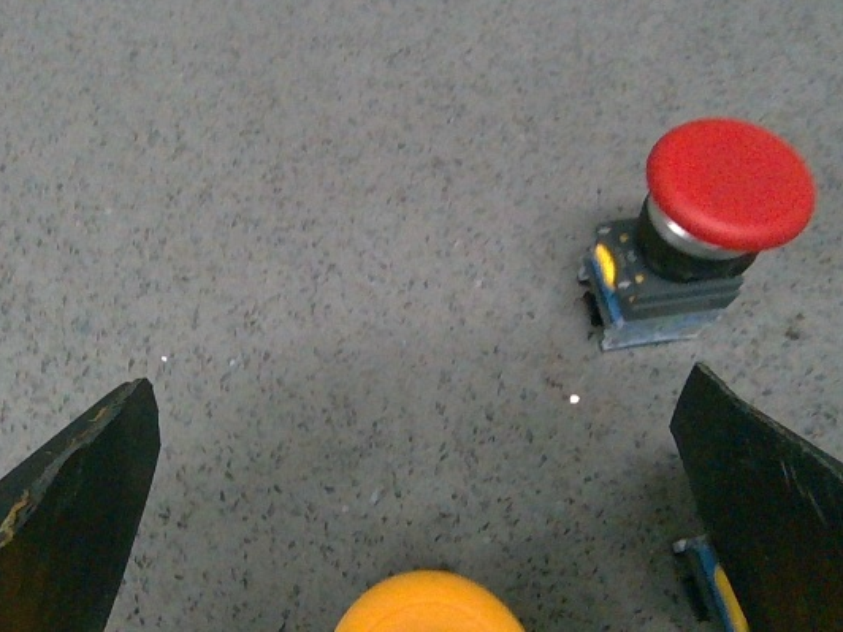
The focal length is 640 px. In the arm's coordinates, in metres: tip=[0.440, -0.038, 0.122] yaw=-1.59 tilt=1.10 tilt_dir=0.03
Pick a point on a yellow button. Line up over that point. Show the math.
Yellow button: at (417, 601)
Spot straight below the gripper: (397, 519)
Offset right in the image ~ 0.003 m
Offset up in the image ~ -0.027 m
Image right, in the arm's axes = (cos(yaw), sin(yaw)) = (cos(-1.59), sin(-1.59)) = (-0.019, -1.000)
Image up, in the arm's axes = (-sin(yaw), cos(yaw)) = (1.000, -0.019)
Move = offset right * image right + offset up * image up = 0.003 * (-0.019, -1.000) + (-0.027) * (1.000, -0.019) = (-0.027, -0.002) m
Goal = tip + move = (0.440, -0.038) + (-0.027, -0.002) = (0.413, -0.040) m
Distance to move = sqrt((-0.027)**2 + (-0.002)**2) = 0.027 m
Already lined up (within 0.02 m)? 0.027 >= 0.02, so no
